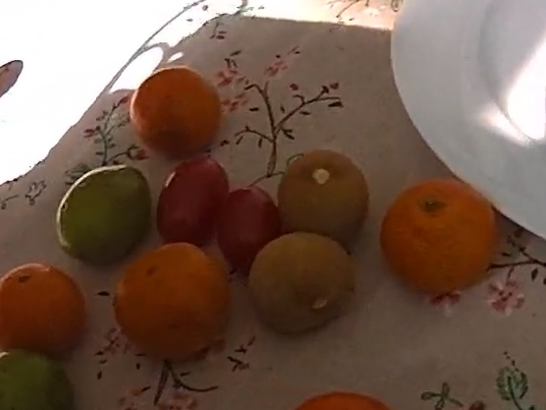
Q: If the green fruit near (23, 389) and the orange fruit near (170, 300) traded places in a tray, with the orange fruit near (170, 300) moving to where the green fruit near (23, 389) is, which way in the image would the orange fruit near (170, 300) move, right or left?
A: Left
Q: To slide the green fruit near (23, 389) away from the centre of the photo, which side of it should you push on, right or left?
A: Right
